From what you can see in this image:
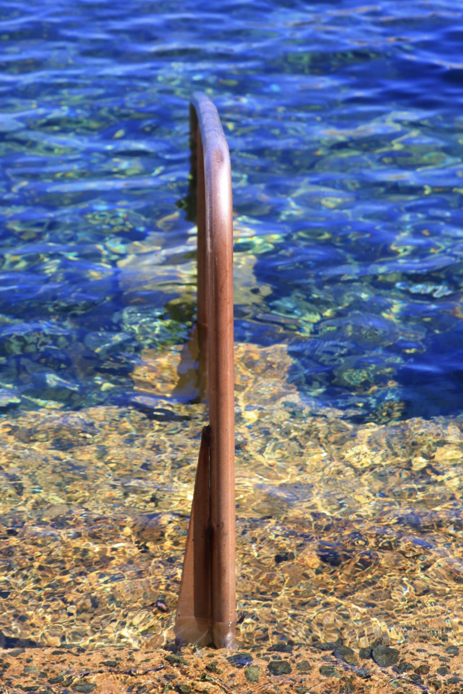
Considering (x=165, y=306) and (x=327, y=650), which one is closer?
(x=327, y=650)

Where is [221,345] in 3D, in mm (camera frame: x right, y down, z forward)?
(-24, -4, 2204)

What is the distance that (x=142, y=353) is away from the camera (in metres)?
4.30

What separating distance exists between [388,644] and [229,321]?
112 centimetres

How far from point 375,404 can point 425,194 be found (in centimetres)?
200

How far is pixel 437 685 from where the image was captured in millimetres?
2494

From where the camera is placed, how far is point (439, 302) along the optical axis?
15.5ft

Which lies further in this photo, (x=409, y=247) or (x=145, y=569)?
(x=409, y=247)

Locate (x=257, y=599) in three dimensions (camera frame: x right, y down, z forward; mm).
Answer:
(81, 771, 2818)

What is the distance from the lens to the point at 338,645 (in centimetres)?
265

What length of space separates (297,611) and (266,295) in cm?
226

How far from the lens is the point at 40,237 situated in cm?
514

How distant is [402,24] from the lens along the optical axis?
7.78 meters

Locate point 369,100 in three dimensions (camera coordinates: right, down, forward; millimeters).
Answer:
(1005, -1788, 6571)

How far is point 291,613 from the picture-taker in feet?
9.05

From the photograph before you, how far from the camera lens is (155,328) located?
176 inches

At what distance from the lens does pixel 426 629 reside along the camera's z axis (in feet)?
8.95

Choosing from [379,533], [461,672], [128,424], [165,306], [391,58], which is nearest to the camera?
[461,672]

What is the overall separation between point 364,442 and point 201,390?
756 millimetres

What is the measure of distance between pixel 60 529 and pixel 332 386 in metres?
1.56

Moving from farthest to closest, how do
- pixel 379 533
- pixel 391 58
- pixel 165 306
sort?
pixel 391 58 → pixel 165 306 → pixel 379 533

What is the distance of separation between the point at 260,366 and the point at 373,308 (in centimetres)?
80

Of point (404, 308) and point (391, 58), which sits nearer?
point (404, 308)
